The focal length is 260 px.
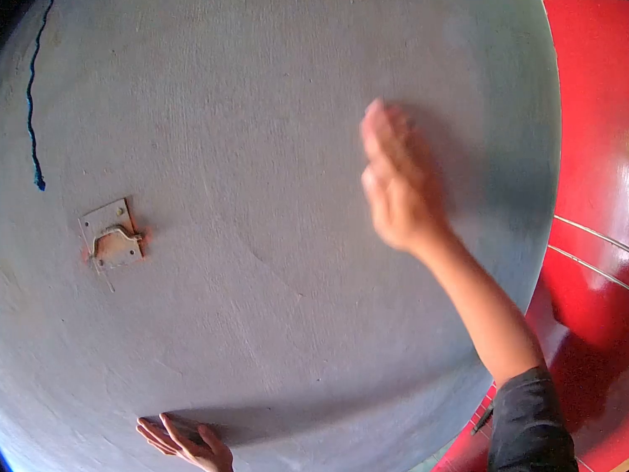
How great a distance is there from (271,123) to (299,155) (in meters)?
0.043

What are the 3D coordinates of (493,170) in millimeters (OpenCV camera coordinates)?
(309, -122, 362)

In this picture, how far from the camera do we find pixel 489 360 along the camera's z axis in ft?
0.848

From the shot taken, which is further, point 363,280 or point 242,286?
point 363,280

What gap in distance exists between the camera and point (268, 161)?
0.235 meters

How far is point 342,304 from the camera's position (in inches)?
12.81

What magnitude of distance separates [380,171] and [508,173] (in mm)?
321

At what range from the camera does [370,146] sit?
25.9 cm

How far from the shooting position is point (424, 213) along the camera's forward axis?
0.877 feet

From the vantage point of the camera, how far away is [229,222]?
9.45 inches

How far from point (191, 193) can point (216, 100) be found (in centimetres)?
8.8

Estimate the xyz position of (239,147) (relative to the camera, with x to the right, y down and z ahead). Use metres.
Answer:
(-0.070, -0.081, 0.221)

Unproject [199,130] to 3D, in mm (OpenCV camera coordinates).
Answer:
(-105, -94, 200)

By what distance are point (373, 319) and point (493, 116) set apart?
39.0 cm

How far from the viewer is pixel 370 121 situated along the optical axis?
0.249 m

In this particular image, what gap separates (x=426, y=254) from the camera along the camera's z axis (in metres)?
0.278

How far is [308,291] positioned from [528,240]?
1.907ft

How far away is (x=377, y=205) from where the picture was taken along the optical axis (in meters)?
0.277

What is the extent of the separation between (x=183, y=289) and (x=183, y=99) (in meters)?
0.185

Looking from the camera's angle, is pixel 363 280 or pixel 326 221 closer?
pixel 326 221
